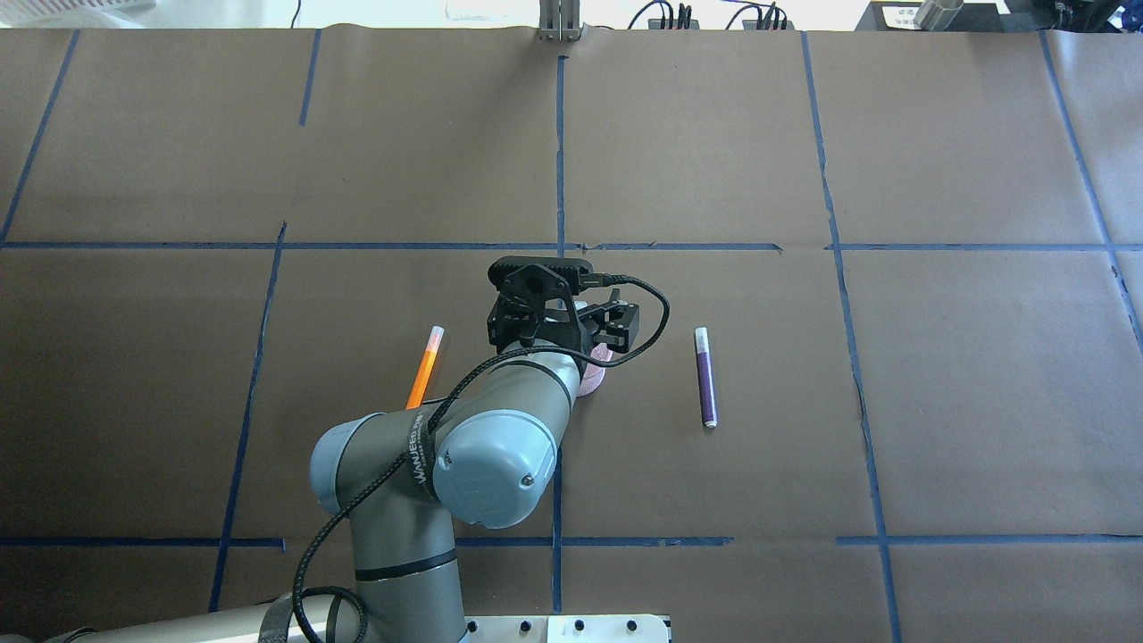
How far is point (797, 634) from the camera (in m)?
0.722
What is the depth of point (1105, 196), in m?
0.937
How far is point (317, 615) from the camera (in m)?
0.451
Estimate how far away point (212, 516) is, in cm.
76.1
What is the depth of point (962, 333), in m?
0.858
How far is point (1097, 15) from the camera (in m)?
1.143
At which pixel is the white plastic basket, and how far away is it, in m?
(19, 13), 1.142 m
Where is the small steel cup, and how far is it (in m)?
(933, 15), 1.078 m
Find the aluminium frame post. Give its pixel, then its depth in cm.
(559, 20), 99.2 cm
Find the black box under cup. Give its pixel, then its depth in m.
(974, 16), 1.105 m
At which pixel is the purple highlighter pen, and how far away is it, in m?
(702, 335), 0.852 m
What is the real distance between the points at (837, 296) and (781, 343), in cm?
10.9
